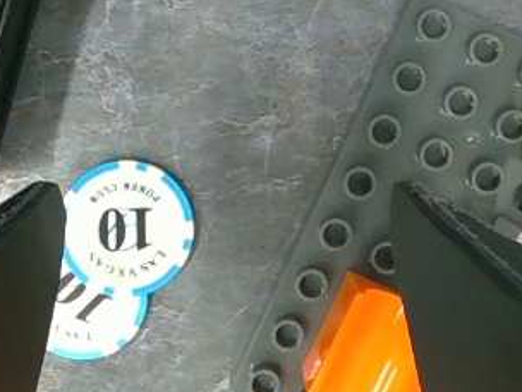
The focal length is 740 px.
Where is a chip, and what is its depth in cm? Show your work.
Location: (127, 203)
Edges: (130, 160), (130, 293)
Apparent span = 293 - 160 = 133 px
Real span ≈ 3.9 cm
Distance from the camera = focal length * real span / apparent span = 740 * 3.9 / 133 = 21.7 cm
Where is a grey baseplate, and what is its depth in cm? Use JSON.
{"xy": [462, 83], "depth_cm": 20.7}
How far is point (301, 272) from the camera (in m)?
0.210
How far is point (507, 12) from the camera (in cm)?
21.6
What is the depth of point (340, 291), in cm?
21.1
